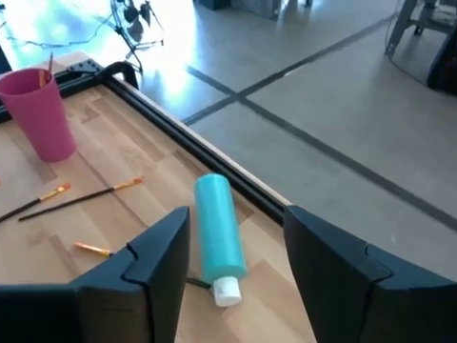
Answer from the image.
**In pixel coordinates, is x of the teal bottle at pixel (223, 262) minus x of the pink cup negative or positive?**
Positive.

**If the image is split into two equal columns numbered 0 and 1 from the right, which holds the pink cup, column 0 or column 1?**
Column 1.

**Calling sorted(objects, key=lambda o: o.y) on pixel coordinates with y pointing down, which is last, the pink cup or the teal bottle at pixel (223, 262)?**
The teal bottle.

